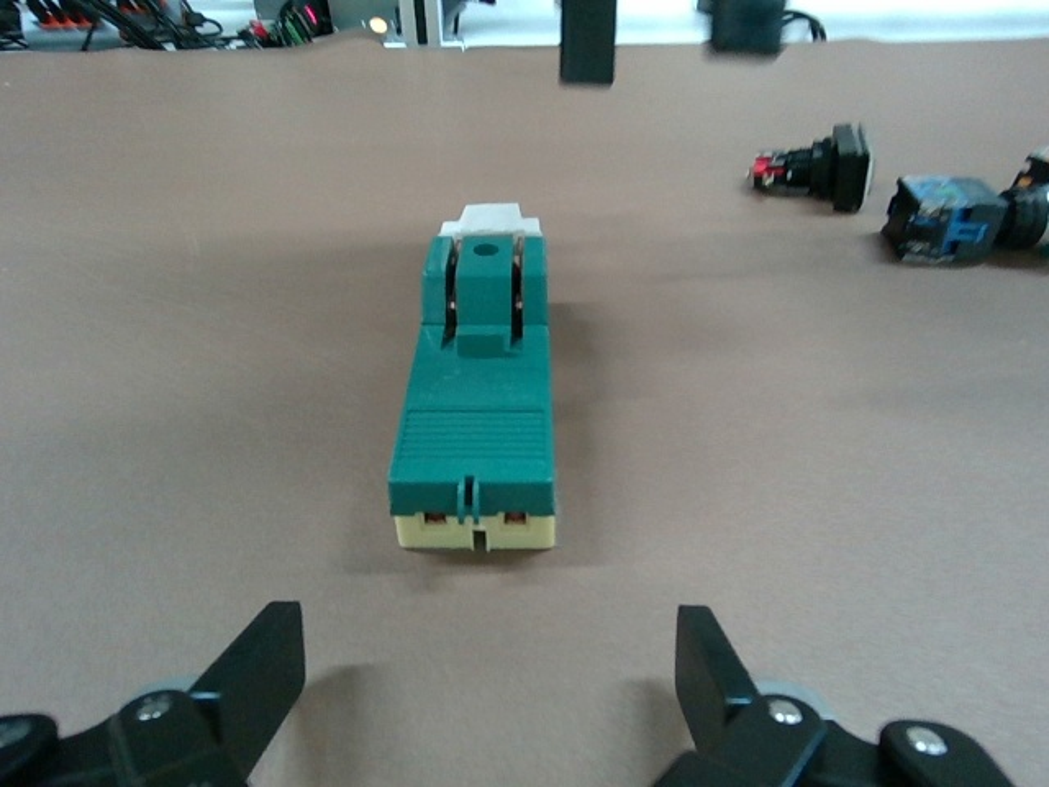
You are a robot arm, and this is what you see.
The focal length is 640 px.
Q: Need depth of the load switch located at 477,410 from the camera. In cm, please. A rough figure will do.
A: Roughly 18cm.
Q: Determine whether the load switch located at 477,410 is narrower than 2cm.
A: no
